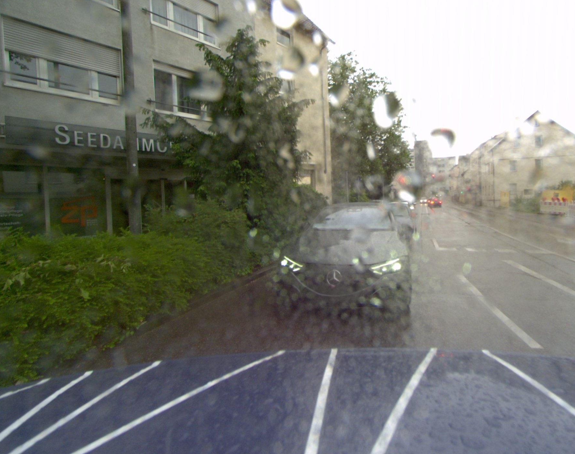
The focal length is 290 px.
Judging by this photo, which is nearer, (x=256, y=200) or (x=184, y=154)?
(x=256, y=200)

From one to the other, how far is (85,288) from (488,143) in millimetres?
45361

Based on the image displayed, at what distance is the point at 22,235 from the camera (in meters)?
10.1

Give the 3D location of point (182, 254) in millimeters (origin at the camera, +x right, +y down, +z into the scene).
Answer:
(-1544, 404, 4941)

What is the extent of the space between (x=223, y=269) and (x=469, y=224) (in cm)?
1648

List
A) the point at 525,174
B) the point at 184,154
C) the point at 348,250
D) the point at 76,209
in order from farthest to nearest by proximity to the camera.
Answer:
the point at 525,174 → the point at 76,209 → the point at 184,154 → the point at 348,250

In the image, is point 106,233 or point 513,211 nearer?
point 106,233

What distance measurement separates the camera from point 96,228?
439 inches

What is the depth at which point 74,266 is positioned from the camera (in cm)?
400

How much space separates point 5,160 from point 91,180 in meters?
2.08

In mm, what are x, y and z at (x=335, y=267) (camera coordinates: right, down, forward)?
(659, 521, 3823)

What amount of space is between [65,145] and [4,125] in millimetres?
1053

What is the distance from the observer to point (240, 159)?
668 centimetres

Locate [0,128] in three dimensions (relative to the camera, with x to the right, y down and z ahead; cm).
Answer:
(-612, -221, 744)

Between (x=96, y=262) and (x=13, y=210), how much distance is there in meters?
8.06

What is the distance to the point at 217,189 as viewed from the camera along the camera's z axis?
265 inches

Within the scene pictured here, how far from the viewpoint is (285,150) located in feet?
24.2

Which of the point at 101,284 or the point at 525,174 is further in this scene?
the point at 525,174

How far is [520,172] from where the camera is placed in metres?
31.5

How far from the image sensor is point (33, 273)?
142 inches

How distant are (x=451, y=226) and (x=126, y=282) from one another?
1676 cm

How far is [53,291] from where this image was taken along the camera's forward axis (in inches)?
136

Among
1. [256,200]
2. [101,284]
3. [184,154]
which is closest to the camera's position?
[101,284]
